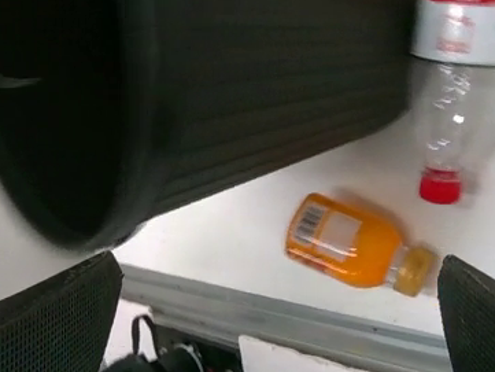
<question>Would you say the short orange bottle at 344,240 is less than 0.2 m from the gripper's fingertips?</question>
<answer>no</answer>
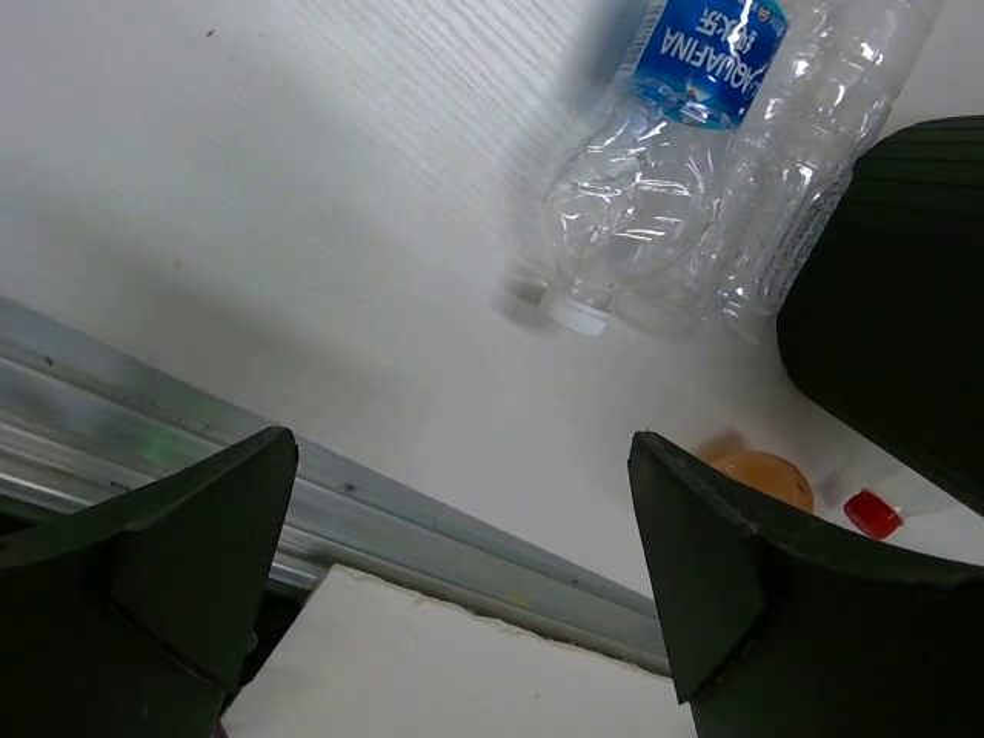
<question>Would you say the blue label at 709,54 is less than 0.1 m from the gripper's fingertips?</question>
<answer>no</answer>
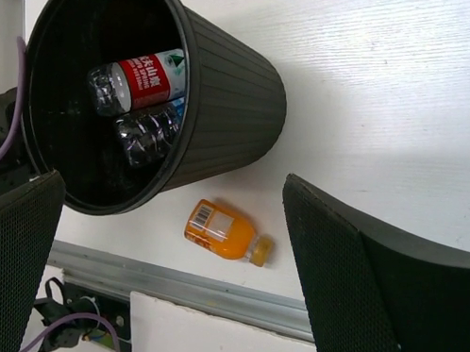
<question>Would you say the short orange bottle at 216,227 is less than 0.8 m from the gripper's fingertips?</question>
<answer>yes</answer>
